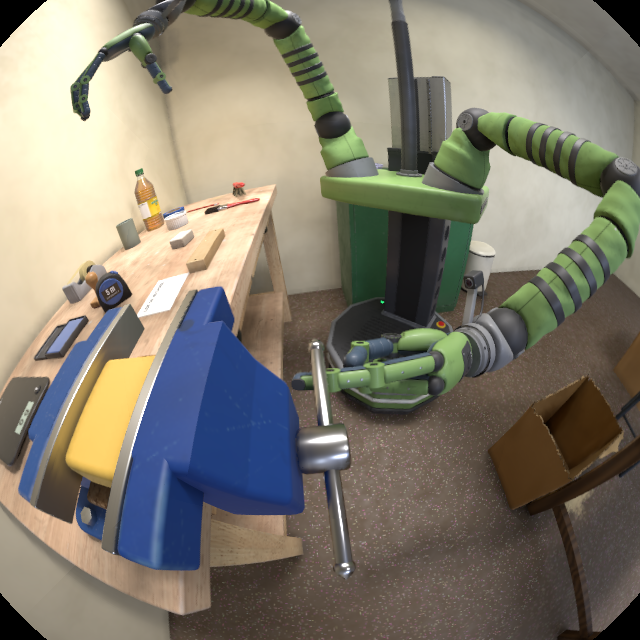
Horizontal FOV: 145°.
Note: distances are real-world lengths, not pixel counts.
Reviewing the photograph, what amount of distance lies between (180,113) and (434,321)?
1.918m

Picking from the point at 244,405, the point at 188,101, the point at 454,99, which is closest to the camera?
the point at 244,405

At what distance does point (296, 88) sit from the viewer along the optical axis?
1035 mm

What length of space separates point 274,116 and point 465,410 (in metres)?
1.915

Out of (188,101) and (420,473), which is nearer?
(420,473)

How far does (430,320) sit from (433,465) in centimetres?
67.6

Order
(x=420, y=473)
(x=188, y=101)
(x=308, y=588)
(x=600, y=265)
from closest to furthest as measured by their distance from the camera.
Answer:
(x=600, y=265) → (x=308, y=588) → (x=420, y=473) → (x=188, y=101)

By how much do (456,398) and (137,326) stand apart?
132.2 centimetres

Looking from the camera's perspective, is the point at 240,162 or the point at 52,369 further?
the point at 240,162

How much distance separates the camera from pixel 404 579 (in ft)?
1.727

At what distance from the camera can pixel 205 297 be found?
0.437 feet

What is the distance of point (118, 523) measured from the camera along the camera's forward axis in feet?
0.139

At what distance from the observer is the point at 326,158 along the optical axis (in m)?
0.704

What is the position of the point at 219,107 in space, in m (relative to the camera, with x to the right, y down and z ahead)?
(-0.597, -1.262, 1.047)

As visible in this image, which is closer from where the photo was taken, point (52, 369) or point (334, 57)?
point (52, 369)

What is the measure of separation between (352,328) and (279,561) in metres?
1.078

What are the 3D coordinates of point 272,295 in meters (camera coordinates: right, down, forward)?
(-0.290, -0.149, 1.524)

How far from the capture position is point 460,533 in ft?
2.035

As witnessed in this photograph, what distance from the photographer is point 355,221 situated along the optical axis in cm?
117.8

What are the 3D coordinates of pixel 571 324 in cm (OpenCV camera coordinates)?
(205.0, 3.7, 134.0)

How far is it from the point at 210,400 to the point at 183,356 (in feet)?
0.088

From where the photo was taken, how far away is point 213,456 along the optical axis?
0.073 m

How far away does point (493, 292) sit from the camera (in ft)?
5.736
